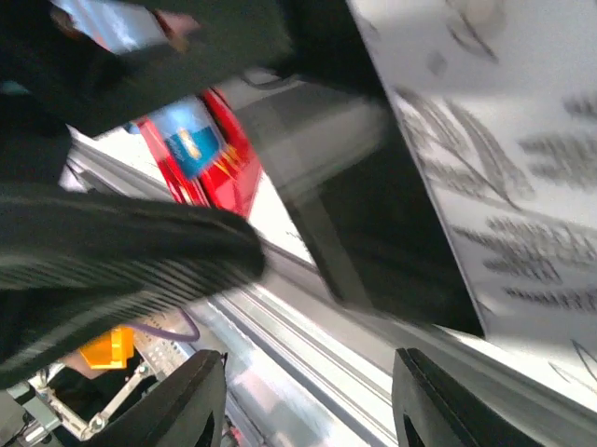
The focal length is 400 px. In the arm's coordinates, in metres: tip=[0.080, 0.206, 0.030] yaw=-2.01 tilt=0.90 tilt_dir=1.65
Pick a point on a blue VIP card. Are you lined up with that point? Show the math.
Blue VIP card: at (184, 123)
Going straight down, the gripper lands at: (387, 304)
Gap right in the image ≈ -0.087 m
Gap up in the image ≈ 0.019 m
Image right, in the arm's axes = (cos(yaw), sin(yaw)) = (cos(-2.01), sin(-2.01)) = (-0.425, -0.905)
Image up, in the arm's axes = (-sin(yaw), cos(yaw)) = (0.905, -0.425)
Move = gap right * image right + gap up * image up = -0.087 * (-0.425, -0.905) + 0.019 * (0.905, -0.425) = (0.054, 0.071) m
New position = tip + move = (0.080, 0.206) + (0.054, 0.071) = (0.134, 0.277) m
Distance to move = sqrt(0.054^2 + 0.071^2) = 0.089 m
Lined up (within 0.02 m)? 0.089 >= 0.02, so no
